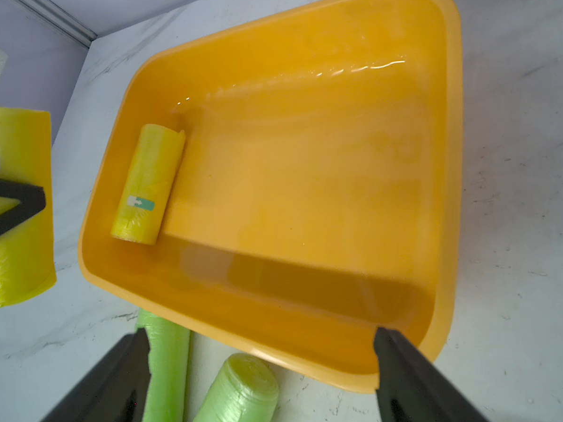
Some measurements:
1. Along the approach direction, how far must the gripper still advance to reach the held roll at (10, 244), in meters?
about 0.115m
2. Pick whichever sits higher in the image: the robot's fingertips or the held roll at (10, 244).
the held roll at (10, 244)
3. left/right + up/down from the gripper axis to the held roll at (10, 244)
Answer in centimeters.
left by 17.6cm, down by 5.8cm
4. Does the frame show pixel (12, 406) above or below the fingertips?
below
